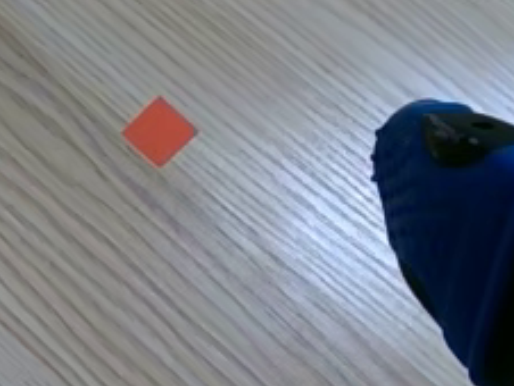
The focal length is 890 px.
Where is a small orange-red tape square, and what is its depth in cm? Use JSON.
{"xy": [158, 135], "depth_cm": 31.5}
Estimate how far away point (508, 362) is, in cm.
9.6
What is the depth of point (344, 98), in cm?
32.5
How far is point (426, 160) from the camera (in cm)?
10.3
